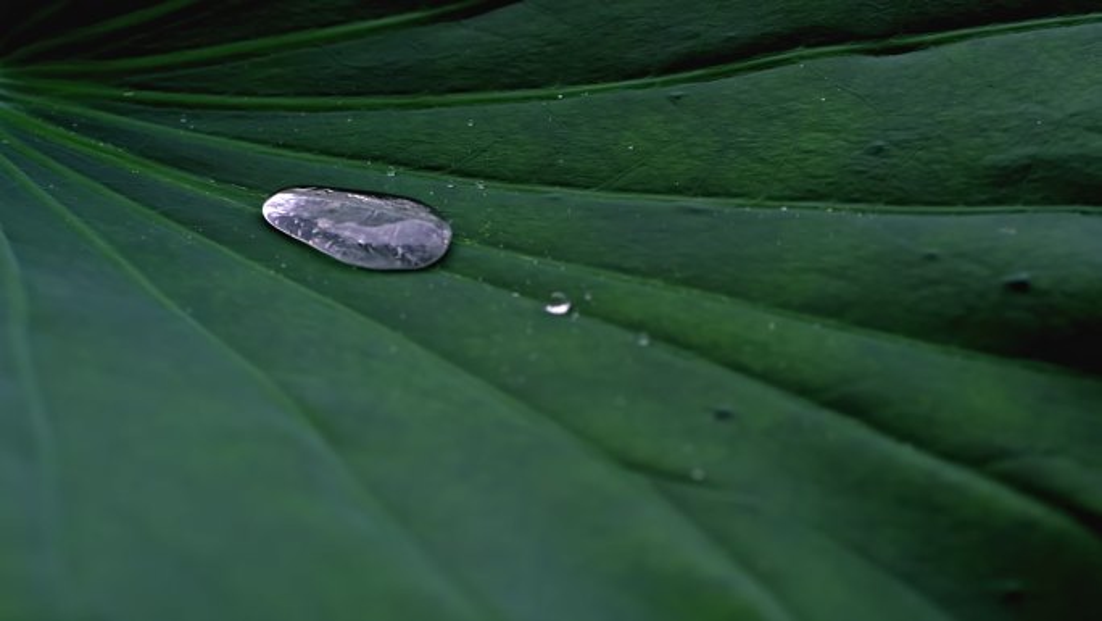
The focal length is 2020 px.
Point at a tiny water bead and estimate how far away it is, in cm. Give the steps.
Position in the image: (361, 226)
Edge pixels: (263, 208), (448, 244)
Size in the image = sqrt((448 - 263)^2 + (244 - 208)^2) = 188 px
Actual size: about 2.5 cm
Distance from the camera = focal length * actual size / size in the image = 2020 * 2.5 / 188 = 26.9 cm
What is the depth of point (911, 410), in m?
0.24
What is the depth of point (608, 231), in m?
0.26
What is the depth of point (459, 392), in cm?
23.8
